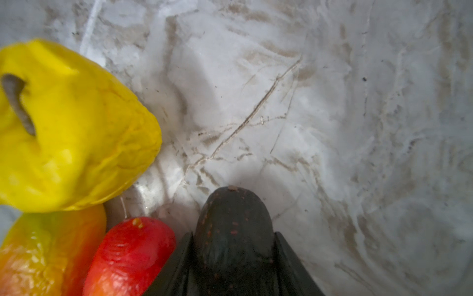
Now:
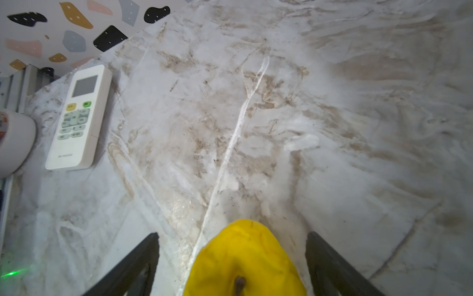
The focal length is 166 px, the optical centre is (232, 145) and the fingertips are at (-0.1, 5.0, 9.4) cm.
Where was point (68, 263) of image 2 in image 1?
out of view
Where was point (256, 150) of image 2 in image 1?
[126, 17]
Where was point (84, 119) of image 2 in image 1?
out of view
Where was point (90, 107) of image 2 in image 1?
out of view
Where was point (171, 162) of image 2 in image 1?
[11, 39]
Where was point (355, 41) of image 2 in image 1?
out of view
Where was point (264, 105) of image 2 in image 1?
out of view
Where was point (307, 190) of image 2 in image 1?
[182, 59]
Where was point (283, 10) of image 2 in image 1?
out of view
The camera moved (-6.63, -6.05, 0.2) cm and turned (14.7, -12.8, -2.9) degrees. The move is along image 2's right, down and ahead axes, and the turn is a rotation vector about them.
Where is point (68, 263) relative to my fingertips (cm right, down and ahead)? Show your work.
Same point in image 1: out of view, so can't triangulate
Estimated depth ≈ 16.6 cm
Right of the camera ≈ -16.5 cm
Down from the camera ≈ 11.1 cm
From the fingertips = (right, down, depth) - fingertips = (-16.5, 11.1, 16.6) - (-0.1, 5.0, 9.4) = (-16.4, 6.1, 7.2) cm
Between the fingers? no
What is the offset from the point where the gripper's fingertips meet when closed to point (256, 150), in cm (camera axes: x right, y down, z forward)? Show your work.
Same point in image 1: (126, 17)
Lens distortion: small, but non-square pixels can throw off triangulation
Estimated depth ≈ 15.5 cm
Right of the camera = (x - centre x) * depth / focal length = (256 - 232) * 15.5 / 166 = 2.2 cm
Down from the camera = (y - centre y) * depth / focal length = (150 - 145) * 15.5 / 166 = 0.5 cm
From the fingertips = (right, down, depth) - fingertips = (2.2, 0.5, 15.5) - (-0.1, 5.0, 9.4) = (2.3, -4.5, 6.1) cm
Between the fingers? no
